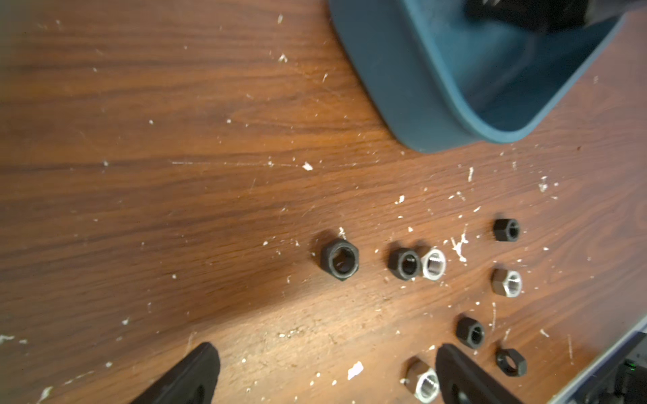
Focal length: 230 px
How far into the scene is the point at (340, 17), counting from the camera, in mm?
Approx. 143 millimeters.
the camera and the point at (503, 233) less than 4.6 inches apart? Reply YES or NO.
NO.
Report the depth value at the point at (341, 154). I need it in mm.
Approx. 162 millimeters.
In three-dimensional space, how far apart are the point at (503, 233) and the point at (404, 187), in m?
Approx. 0.114 meters.
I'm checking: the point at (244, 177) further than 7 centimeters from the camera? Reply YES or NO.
YES.
